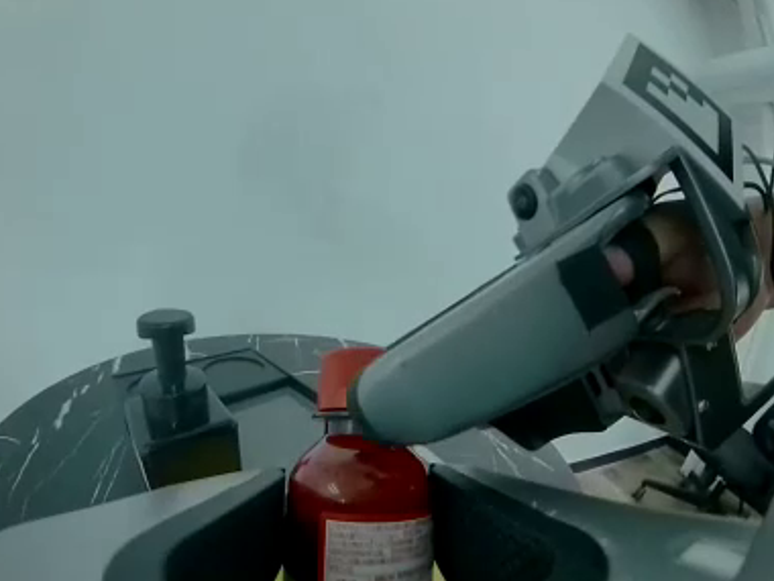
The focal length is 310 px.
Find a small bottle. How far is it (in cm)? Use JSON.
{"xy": [359, 557], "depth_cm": 7.2}
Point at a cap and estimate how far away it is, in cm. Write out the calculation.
Position in the image: (343, 365)
Opposite edges: (318, 406), (357, 346)
Size in the image = sqrt((357 - 318)**2 + (406 - 346)**2) = 72 px
Physical size ~ 2.3 cm
Distance = focal length * physical size / size in the image = 310 * 2.3 / 72 = 9.9 cm
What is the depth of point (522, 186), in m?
0.131
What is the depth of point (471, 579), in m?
0.067
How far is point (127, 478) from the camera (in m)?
0.259
